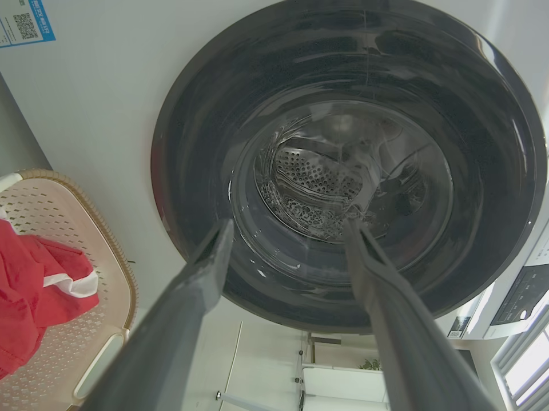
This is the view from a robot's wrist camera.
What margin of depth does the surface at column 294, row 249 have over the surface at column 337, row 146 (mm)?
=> 110 millimeters
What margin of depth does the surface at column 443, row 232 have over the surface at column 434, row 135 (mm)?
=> 60 millimeters
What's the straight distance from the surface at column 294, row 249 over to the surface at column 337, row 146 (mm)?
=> 199 millimeters
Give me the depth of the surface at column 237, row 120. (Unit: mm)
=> 345 millimeters
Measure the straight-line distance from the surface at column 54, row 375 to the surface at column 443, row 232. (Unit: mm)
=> 578 millimeters
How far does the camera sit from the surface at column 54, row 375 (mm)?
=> 385 millimeters
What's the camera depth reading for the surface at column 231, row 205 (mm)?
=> 428 millimeters
